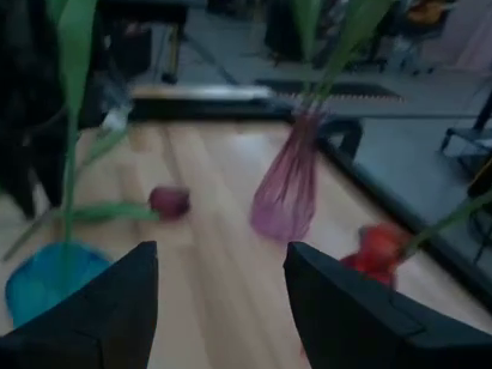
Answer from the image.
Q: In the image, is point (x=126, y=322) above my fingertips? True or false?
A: False.
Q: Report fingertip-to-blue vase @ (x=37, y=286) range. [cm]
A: Around 16.1 cm to the blue vase @ (x=37, y=286).
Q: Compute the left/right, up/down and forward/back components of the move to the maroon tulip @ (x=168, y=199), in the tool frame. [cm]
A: Shift 3.4 cm to the left, 10.0 cm down and 29.3 cm forward.
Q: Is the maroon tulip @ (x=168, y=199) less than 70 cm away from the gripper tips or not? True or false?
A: True.
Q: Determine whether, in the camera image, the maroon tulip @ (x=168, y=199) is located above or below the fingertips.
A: The maroon tulip @ (x=168, y=199) appears above the fingertips in the camera image.
